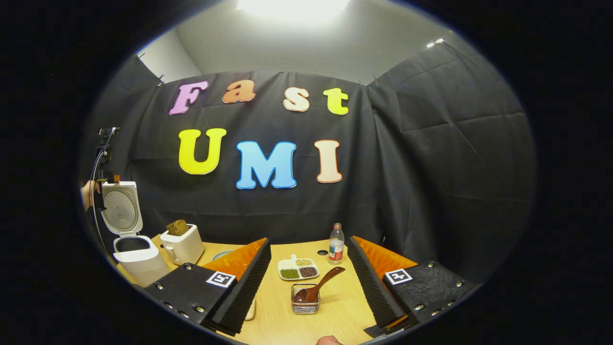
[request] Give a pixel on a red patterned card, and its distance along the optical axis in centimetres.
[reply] No red patterned card visible
[request] What's the range from the camera to the surface at (304, 114)? A rough figure will do.
[reply] About 96 centimetres
[request] closer one? the surface at (221, 162) / the bottle
[reply] The bottle
[request] How much distance separates the camera from the surface at (417, 258)? A rough figure will do.
[reply] About 54 centimetres
